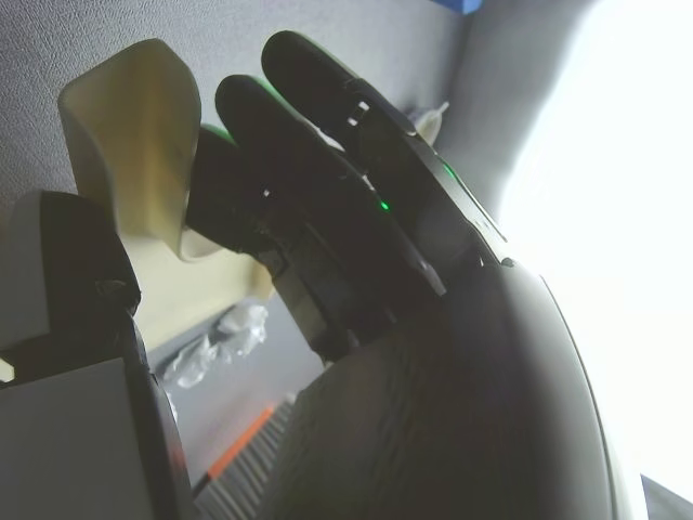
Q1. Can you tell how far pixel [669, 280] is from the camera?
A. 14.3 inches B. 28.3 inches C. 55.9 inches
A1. A. 14.3 inches

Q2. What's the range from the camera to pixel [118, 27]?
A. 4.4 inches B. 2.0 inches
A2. A. 4.4 inches

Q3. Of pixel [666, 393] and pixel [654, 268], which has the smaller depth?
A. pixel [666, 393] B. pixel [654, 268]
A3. B. pixel [654, 268]

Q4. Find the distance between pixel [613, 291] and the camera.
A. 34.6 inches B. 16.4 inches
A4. B. 16.4 inches

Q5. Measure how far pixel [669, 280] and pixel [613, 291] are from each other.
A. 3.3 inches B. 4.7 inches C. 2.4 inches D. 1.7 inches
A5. C. 2.4 inches

